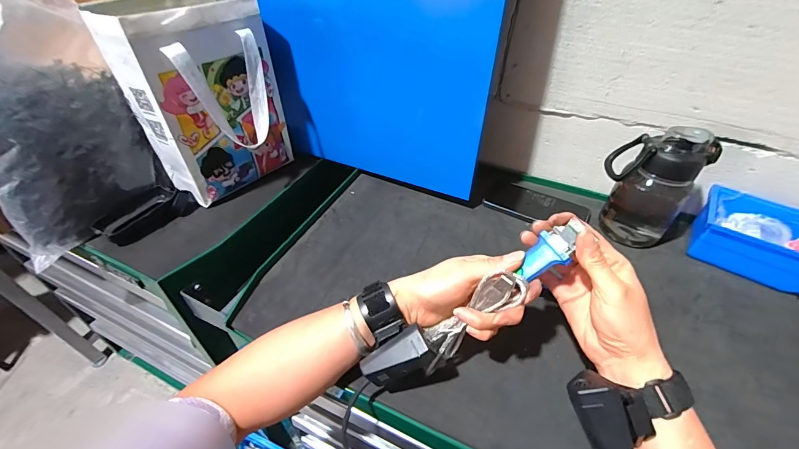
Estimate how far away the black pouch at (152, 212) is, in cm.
54.8
